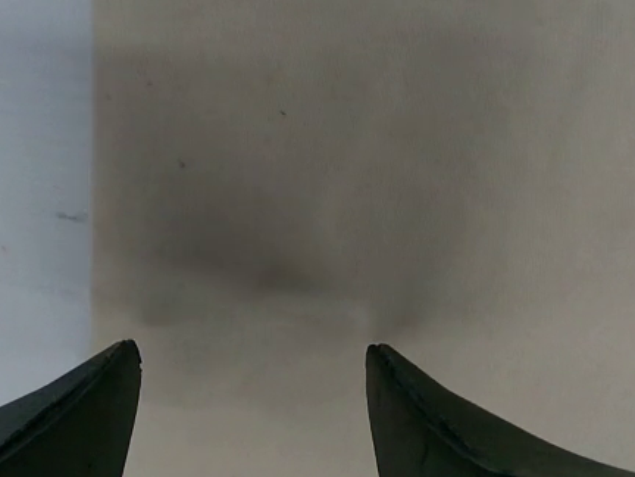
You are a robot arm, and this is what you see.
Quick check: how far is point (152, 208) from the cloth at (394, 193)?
About 0.06 m
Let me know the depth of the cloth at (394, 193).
About 0.14 m
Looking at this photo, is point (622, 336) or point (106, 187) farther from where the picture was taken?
Point (622, 336)
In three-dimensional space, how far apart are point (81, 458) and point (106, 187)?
About 0.06 m
